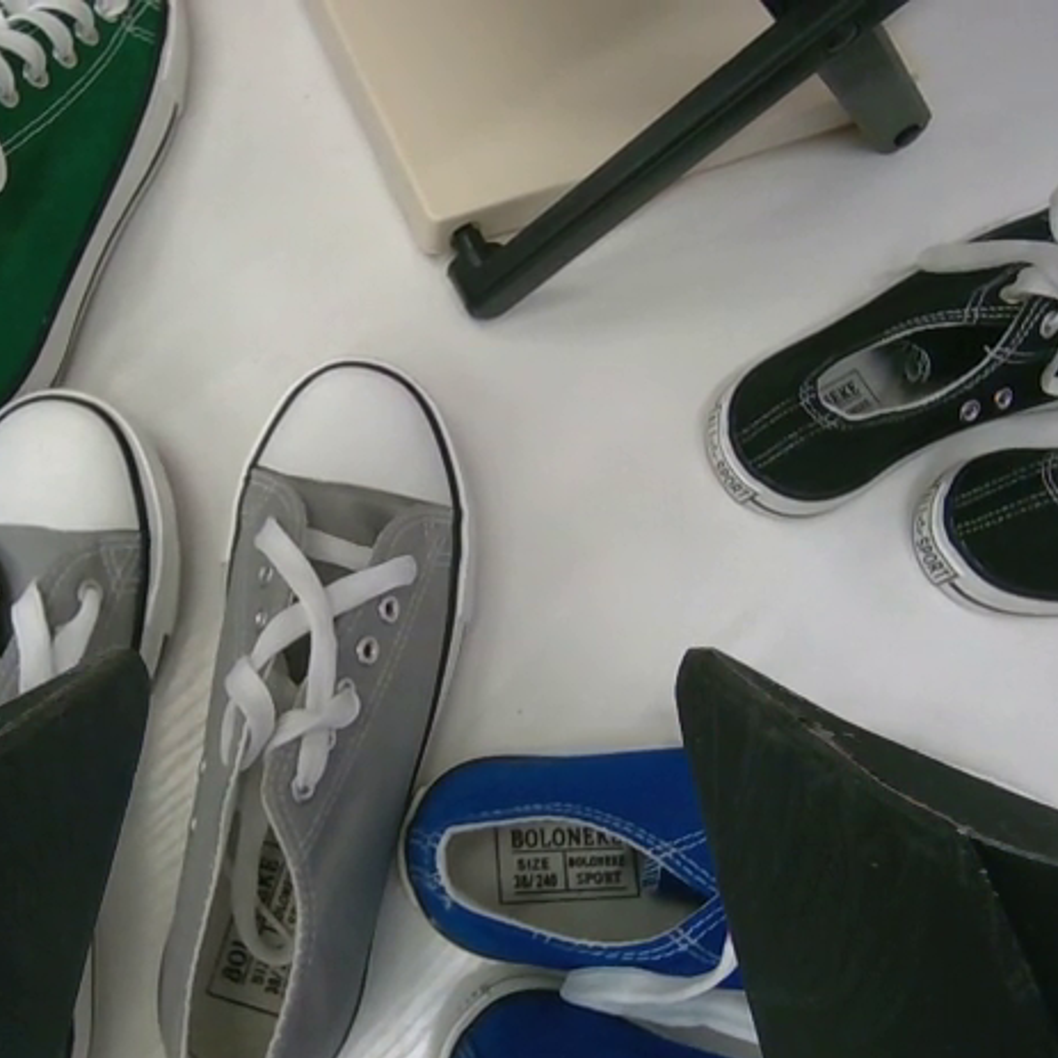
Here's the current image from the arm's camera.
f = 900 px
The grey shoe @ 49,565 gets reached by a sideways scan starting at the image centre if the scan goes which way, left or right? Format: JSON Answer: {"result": "left"}
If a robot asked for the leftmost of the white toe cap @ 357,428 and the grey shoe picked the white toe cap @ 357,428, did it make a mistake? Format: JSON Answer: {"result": "yes"}
